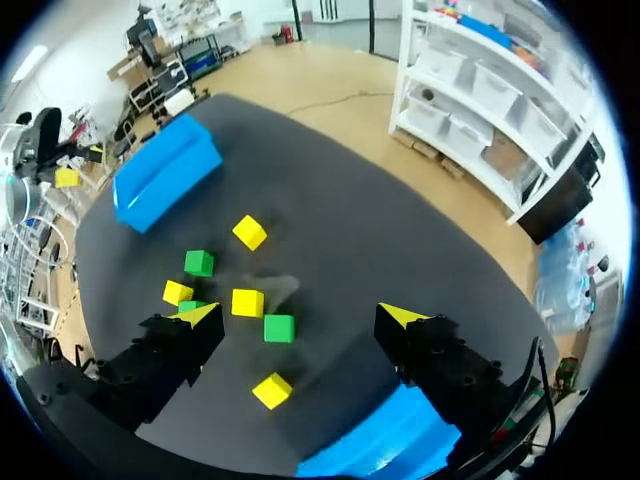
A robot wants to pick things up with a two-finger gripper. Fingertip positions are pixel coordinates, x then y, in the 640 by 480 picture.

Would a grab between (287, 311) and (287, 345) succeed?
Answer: Yes

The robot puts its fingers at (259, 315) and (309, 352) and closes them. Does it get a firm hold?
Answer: No

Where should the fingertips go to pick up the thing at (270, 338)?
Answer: [[282, 310], [282, 346]]

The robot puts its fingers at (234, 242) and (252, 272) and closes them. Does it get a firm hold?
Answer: No

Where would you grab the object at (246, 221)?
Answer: [[238, 249], [269, 225]]

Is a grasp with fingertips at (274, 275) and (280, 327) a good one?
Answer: No

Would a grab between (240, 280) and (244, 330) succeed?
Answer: Yes

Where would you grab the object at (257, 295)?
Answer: [[247, 332], [255, 277]]

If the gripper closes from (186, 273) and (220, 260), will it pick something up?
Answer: Yes

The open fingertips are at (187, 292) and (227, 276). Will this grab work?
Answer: No

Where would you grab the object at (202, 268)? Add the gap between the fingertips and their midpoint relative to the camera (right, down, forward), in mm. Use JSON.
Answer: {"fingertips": [[202, 283], [204, 249]], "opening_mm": 52, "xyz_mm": [-149, 47, 275]}

